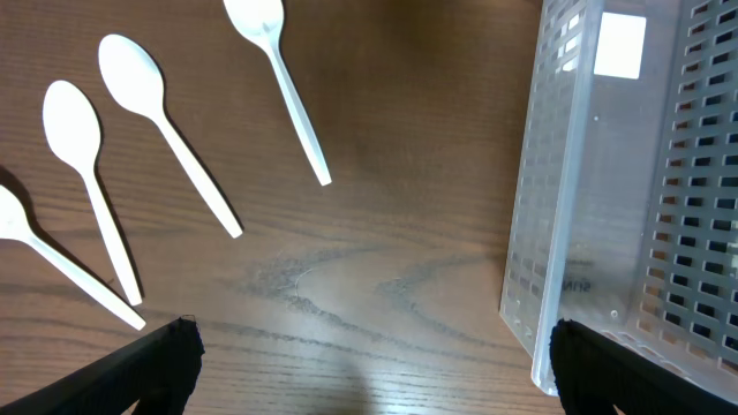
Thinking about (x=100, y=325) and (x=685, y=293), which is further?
(x=100, y=325)

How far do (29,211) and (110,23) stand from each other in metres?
0.147

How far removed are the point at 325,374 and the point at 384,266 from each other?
9.4 centimetres

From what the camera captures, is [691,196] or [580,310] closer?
[691,196]

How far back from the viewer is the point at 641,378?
65mm

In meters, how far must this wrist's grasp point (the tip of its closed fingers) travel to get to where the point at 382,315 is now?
0.194

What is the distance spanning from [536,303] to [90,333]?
0.314m

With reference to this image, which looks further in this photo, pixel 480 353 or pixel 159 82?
pixel 480 353

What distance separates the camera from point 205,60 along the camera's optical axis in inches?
10.48

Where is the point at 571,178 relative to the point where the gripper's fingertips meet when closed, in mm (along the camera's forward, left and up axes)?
(100, -105, 49)

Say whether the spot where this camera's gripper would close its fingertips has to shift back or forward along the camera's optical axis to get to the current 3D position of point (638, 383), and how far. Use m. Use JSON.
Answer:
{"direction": "back", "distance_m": 0.030}

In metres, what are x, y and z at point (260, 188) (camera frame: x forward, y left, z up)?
(0.274, 0.082, 0.014)

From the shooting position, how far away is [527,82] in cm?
27.6

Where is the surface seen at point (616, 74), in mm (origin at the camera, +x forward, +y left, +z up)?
(274, -181, 99)

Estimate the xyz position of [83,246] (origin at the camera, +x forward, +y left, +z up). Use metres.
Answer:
(0.272, 0.211, -0.028)

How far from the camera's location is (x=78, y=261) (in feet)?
0.895

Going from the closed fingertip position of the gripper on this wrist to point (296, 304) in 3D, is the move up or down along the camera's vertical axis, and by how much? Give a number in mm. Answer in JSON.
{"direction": "down", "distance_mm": 39}

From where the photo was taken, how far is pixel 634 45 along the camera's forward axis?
0.273 m

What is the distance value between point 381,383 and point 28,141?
1.027 feet

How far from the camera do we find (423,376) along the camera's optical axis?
0.944 feet

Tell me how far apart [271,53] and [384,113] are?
0.298 feet

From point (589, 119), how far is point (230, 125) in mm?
264

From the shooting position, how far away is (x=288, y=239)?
0.277m

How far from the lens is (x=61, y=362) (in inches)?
10.92

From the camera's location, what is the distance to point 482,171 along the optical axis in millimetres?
278
